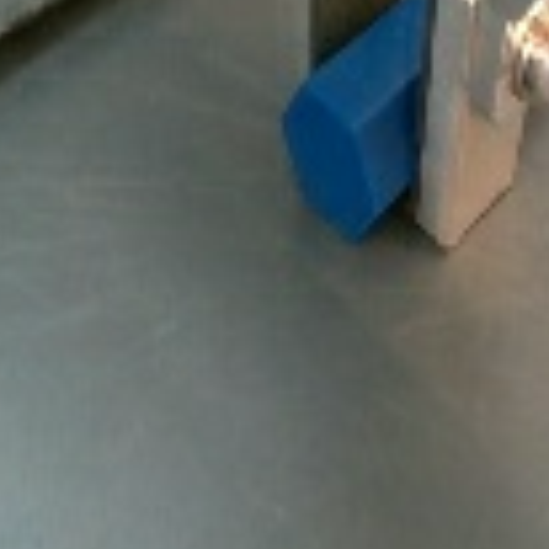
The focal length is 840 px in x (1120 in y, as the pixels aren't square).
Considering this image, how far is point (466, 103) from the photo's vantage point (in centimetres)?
13.1

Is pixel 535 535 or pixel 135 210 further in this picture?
pixel 135 210

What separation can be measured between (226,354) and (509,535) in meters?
0.048

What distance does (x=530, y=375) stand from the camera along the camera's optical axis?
0.418 ft

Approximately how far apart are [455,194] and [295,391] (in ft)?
0.121

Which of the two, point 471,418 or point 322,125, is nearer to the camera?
point 471,418

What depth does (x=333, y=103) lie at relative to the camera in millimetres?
144

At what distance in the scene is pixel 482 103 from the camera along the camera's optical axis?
128 mm

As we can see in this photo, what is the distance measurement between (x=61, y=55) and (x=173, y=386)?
0.066 meters

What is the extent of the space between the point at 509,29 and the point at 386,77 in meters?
0.031

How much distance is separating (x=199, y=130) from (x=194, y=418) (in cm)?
4.8

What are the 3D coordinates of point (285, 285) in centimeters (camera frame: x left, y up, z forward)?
(-0.2, -0.1, 13.9)

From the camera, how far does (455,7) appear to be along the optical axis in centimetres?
12.2

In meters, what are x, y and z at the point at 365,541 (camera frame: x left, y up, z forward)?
(-0.013, -0.028, 0.115)

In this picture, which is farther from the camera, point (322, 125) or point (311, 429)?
point (322, 125)

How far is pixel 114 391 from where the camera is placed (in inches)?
5.12

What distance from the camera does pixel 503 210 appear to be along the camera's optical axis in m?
0.144

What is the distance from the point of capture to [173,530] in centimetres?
11.8

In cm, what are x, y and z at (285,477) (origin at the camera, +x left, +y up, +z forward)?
(-0.2, -2.2, 12.1)

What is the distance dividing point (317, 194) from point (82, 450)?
0.050 m

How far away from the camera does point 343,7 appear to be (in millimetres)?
153
